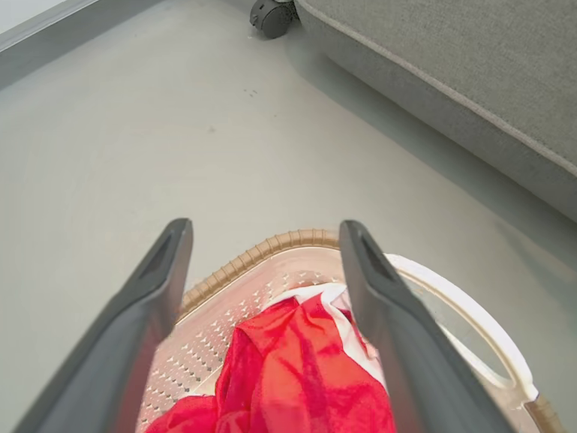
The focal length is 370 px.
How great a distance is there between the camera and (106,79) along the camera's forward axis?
1.589ft

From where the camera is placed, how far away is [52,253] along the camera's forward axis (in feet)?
1.19

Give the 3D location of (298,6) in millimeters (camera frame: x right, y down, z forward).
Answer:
(12, -249, 436)

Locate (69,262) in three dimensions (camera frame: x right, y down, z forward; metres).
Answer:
(-0.225, 0.047, 0.361)

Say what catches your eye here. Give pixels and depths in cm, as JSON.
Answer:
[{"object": "white handle", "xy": [521, 383], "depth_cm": 19.3}]

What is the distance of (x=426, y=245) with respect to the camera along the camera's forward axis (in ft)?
1.33

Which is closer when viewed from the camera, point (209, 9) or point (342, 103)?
point (342, 103)

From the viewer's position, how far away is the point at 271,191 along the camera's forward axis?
1.383ft

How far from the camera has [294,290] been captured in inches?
10.71

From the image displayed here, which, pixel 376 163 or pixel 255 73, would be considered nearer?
pixel 376 163

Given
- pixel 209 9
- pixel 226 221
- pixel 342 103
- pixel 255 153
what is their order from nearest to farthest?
pixel 226 221
pixel 255 153
pixel 342 103
pixel 209 9

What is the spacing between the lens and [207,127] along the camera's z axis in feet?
1.50

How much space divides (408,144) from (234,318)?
1.045 ft

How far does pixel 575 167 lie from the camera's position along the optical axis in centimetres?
32.5

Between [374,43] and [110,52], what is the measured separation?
37.1 centimetres

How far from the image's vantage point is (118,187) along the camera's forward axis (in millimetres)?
407

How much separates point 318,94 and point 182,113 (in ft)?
0.60

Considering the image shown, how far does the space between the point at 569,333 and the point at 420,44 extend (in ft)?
1.01
